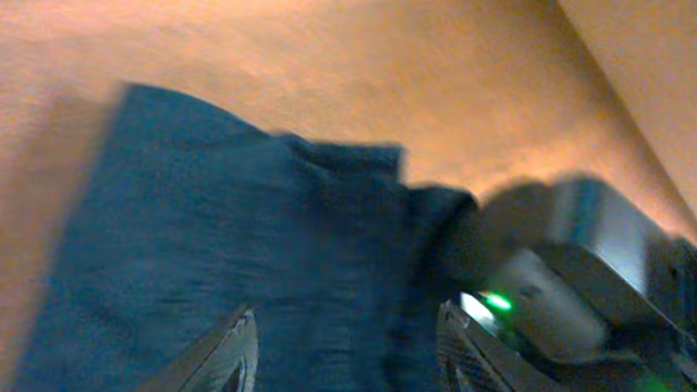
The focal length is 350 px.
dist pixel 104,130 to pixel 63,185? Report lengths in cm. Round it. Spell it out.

Five centimetres.

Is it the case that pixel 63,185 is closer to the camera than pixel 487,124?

Yep.

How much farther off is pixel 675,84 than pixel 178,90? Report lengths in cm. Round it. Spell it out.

Thirty-one centimetres.

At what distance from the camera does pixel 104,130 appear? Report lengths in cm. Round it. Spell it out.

Twenty-seven centimetres.

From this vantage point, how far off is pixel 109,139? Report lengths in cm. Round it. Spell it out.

Twenty-seven centimetres.

